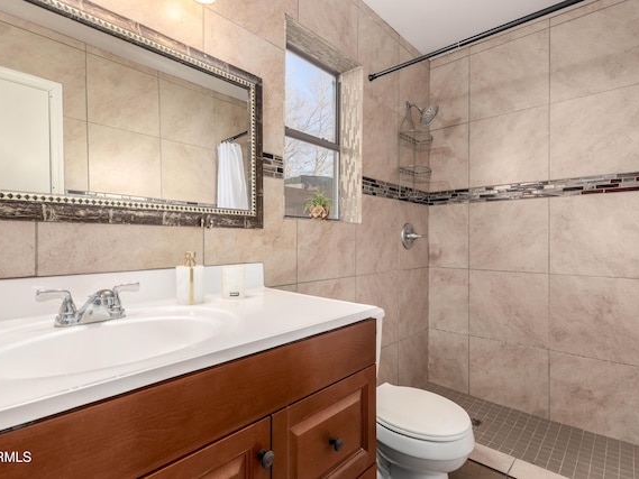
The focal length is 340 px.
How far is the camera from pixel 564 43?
2105 mm

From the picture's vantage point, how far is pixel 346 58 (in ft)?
6.34

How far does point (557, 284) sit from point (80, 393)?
245 centimetres

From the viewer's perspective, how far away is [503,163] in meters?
2.30

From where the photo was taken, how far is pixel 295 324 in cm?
82

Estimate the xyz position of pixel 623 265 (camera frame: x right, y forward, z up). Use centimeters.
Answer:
(170, 193, -14)

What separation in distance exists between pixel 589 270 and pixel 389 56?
1.80 meters

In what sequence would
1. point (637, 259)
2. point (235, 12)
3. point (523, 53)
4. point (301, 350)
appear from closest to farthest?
point (301, 350) → point (235, 12) → point (637, 259) → point (523, 53)

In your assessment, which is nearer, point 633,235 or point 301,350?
point 301,350

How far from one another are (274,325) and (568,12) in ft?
8.51

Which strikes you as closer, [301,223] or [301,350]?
[301,350]

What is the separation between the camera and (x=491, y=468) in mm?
1691

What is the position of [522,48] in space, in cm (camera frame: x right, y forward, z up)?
(133, 225, 125)

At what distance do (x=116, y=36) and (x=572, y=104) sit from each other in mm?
2393

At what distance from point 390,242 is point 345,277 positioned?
502mm

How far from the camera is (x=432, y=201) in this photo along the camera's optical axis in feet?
8.66

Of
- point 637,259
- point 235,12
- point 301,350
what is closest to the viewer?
point 301,350

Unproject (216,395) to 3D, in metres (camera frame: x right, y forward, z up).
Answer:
(-0.19, 0.62, -0.29)

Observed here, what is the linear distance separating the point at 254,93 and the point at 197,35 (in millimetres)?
282

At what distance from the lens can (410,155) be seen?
2.48 metres

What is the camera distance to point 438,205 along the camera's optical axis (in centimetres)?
261

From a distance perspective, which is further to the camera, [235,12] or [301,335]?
[235,12]

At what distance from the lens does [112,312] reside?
857 millimetres
